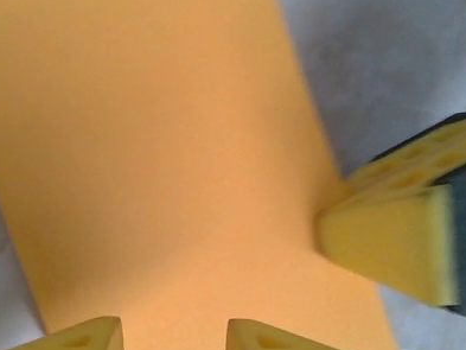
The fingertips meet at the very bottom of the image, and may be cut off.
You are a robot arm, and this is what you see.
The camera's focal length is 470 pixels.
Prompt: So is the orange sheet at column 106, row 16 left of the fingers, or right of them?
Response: Hmm, left.

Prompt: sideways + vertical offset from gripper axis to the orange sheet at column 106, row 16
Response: Go 1.8 cm left and 5.5 cm up.

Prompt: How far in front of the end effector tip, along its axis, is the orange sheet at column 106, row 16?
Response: That'd be 5.6 cm.

